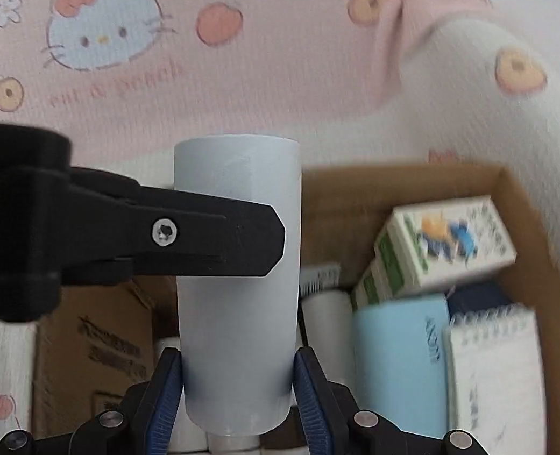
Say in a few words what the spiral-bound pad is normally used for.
Writing notes
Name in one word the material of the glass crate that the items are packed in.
Cardboard
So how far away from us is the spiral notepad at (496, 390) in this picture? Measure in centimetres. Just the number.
21
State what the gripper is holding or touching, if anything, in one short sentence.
The gripper is holding a plain white cylinder.
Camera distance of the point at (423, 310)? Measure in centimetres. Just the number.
24
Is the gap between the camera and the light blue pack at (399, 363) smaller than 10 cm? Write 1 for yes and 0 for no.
0
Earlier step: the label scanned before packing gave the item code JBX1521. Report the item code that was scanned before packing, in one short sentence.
The scanned item code was JBX1521.
